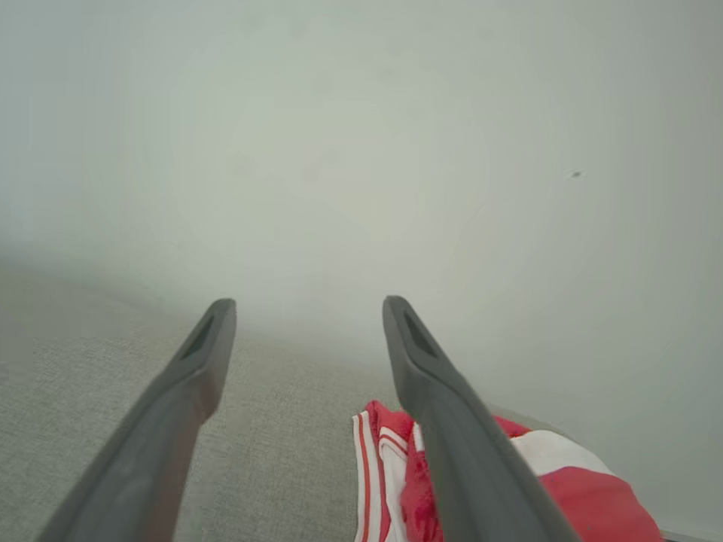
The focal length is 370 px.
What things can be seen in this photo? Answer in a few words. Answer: Gripper fingers, striped cloth, grey fabric surface, plain wall
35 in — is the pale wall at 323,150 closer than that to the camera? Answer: Yes.
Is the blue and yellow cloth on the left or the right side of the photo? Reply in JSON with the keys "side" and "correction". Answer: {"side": "right", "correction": "The cloth is red and white, not blue and yellow."}
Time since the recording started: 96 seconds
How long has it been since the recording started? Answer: It has been 96 seconds since the recording started.
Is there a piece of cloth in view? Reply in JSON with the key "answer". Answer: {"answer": "yes"}
